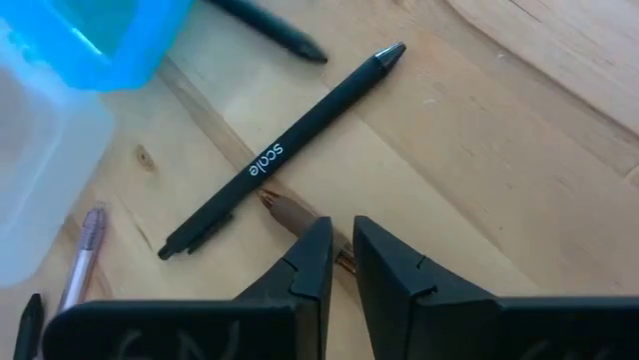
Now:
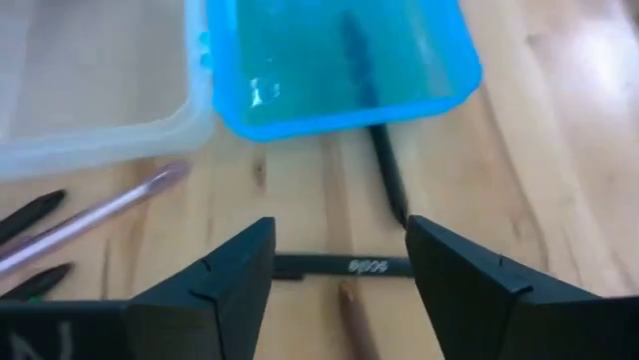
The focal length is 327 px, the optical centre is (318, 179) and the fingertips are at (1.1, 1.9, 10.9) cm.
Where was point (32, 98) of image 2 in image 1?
out of view
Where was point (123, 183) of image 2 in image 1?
[67, 255]
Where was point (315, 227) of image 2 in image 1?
[218, 167]
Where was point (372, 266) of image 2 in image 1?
[273, 155]
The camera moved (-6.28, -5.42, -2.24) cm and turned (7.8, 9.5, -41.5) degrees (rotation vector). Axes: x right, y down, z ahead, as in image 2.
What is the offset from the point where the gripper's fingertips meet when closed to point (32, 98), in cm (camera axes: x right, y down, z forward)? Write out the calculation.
In image 1: out of view, so can't triangulate
Depth: about 20.0 cm
Right of the camera: about -17.7 cm
Down from the camera: about -5.0 cm
From the fingertips = (right, down, depth) - fingertips = (-17.7, -5.0, 20.0) - (1.1, 1.9, 10.9) = (-18.8, -6.9, 9.1) cm
Is that point where the fingertips would close? no
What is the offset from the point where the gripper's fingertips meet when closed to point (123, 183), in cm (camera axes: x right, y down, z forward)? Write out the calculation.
In image 1: (67, 255)
Lens distortion: small
With the camera's turn undone = (67, 255) rotated by (-7.8, -9.5, 41.5) degrees = (-31, 74)
Parallax in x = -31 - 123 = -154 px
Pixels from centre = -31 - 318 = -349 px
Depth = (focal length * move right - pixels from centre * move ahead) / parallax = (327 * (-6.28) - (-349) * (-2.24)) / (-154) = (-2053.56 - 781.76) / (-154) = -2835.32 / (-154) = 18.4 cm
Right of the camera = (x - centre x) * depth / focal length = (123 - 318) * 18.4 / 327 = -11.0 cm
Down from the camera = (y - centre y) * depth / focal length = (183 - 179) * 18.4 / 327 = 0.2 cm
From the fingertips = (right, down, depth) - fingertips = (-11.0, 0.2, 18.4) - (1.1, 1.9, 10.9) = (-12.1, -1.7, 7.5) cm
Is that point where the fingertips would close? no
